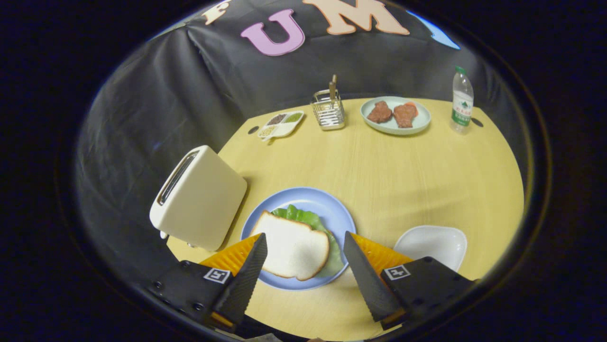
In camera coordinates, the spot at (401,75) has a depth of 44cm.
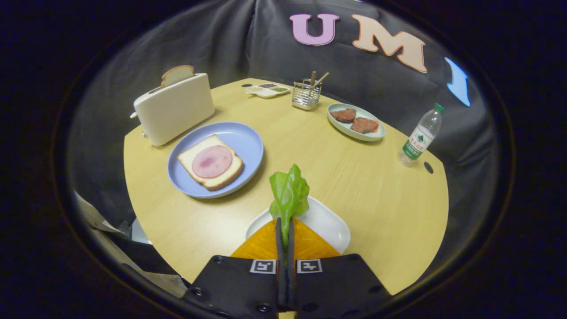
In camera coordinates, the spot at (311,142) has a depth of 36cm.
